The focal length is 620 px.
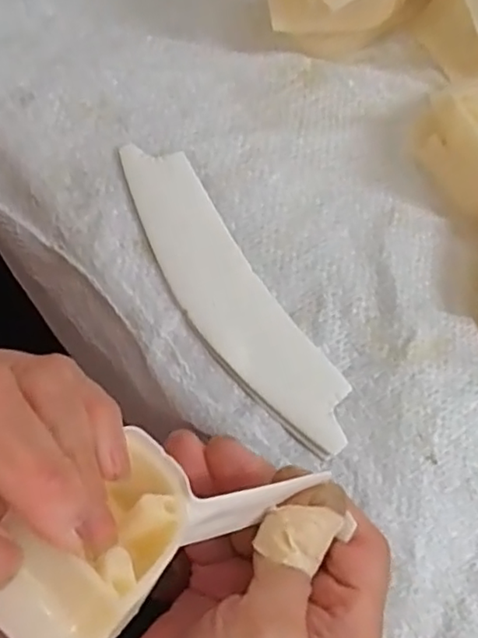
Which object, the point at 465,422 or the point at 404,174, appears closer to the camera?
the point at 465,422

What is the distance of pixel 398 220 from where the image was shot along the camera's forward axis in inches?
11.02

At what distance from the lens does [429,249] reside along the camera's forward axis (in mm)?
278

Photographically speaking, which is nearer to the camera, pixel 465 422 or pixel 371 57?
pixel 465 422

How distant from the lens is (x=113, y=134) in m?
0.29

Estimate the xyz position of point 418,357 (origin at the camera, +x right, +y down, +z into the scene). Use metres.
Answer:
(0.075, 0.016, 0.260)

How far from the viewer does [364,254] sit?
27.7cm

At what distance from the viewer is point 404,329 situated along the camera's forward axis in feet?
0.87

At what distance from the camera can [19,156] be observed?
0.28 m

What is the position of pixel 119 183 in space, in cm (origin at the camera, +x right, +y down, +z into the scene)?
(-5.4, -6.1, 28.1)

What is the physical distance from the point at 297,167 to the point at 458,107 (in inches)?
2.85

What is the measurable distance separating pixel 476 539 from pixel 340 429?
6.8 cm

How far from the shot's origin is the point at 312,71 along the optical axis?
0.30 m

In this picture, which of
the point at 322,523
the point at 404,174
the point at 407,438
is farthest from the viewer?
the point at 404,174

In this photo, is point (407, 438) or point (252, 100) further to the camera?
point (252, 100)

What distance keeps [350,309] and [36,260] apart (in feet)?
0.48

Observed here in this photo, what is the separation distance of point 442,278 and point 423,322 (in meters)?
0.02

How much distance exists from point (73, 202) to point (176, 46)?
91 millimetres

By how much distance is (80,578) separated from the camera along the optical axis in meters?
0.14

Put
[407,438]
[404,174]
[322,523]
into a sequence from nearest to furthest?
[322,523]
[407,438]
[404,174]

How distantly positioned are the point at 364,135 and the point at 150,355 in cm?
14.2

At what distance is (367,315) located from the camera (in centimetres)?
27.0

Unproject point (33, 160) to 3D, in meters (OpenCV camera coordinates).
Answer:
(-0.093, -0.071, 0.282)
